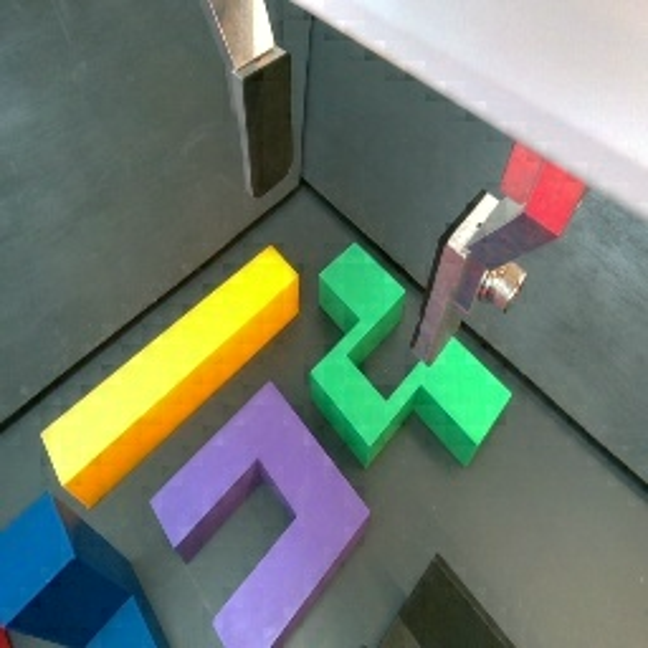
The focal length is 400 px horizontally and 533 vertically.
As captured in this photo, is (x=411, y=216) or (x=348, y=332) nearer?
(x=348, y=332)

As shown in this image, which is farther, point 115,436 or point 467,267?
point 115,436

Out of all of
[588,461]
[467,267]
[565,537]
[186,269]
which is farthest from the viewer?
[186,269]

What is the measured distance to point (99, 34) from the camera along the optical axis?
314mm

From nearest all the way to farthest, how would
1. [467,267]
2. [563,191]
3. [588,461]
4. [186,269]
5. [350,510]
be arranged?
[563,191] < [467,267] < [350,510] < [588,461] < [186,269]

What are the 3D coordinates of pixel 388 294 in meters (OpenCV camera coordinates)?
(0.060, -0.020, 0.329)

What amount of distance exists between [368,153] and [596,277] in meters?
0.212

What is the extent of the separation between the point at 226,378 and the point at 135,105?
0.191 m

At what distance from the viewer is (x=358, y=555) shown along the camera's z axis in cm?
26.4

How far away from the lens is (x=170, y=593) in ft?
0.829

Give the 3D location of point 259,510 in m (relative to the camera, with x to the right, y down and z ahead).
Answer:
(-0.040, 0.096, 0.277)

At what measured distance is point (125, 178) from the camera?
335mm

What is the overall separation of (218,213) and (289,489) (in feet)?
0.718

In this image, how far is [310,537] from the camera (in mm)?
240

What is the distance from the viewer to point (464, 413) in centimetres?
27.9

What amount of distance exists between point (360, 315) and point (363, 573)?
142 mm

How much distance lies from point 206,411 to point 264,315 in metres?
0.073

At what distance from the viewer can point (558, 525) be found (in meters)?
0.273

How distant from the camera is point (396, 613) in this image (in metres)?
0.248

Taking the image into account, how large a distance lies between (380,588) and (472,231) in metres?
0.203

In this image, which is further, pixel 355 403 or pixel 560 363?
pixel 560 363

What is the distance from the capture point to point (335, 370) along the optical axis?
29.5 cm

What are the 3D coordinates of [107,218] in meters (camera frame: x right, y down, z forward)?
(-0.175, -0.068, 0.330)
